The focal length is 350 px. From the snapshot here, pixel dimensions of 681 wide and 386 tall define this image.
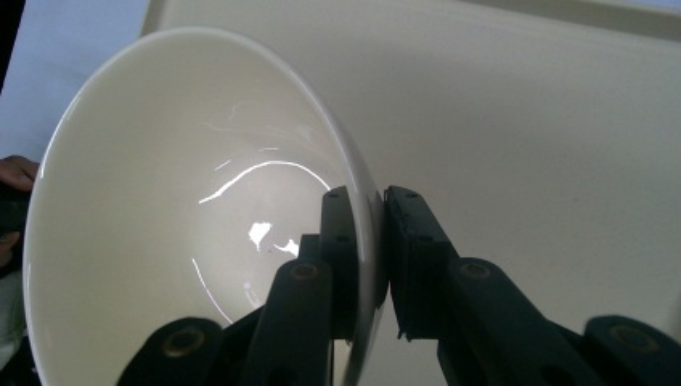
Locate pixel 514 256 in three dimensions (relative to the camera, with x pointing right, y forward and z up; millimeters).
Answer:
(92, 184, -34)

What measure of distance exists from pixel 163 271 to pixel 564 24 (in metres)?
0.22

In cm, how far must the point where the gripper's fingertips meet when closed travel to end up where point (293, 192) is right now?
3.6

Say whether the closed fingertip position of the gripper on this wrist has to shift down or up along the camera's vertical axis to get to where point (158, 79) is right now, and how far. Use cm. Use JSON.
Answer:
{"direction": "up", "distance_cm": 4.0}

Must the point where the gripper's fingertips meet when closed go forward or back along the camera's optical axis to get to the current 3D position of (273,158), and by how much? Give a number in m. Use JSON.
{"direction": "forward", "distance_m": 0.020}

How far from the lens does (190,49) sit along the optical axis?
0.313ft

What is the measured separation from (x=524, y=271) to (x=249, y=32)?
0.760ft

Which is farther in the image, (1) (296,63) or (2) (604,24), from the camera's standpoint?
(1) (296,63)

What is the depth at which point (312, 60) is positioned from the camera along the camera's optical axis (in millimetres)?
228

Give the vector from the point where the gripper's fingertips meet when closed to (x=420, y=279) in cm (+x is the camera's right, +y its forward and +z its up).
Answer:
(0.7, -4.2, -1.1)

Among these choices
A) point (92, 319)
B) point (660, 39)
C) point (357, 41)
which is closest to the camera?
point (92, 319)

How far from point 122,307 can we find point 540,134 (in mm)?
210

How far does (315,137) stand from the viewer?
113mm

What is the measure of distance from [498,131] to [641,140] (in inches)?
2.45

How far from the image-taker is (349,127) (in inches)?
8.62

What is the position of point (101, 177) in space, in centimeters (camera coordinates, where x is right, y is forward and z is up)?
(-9.1, 13.3, 0.6)

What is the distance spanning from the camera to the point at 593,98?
171 mm

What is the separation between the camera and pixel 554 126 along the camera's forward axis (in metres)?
0.18

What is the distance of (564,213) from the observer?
0.17 metres

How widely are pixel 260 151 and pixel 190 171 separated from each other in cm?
3.0

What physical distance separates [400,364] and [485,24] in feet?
0.65

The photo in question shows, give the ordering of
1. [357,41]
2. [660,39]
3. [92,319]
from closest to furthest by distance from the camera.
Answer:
[92,319] < [660,39] < [357,41]

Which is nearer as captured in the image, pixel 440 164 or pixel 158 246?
pixel 158 246

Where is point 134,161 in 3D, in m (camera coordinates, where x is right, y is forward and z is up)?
(-0.078, 0.132, 0.012)

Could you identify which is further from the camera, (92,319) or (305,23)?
(305,23)

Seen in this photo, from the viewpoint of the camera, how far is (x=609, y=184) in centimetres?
16.8

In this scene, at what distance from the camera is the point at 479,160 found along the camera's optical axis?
0.19 m
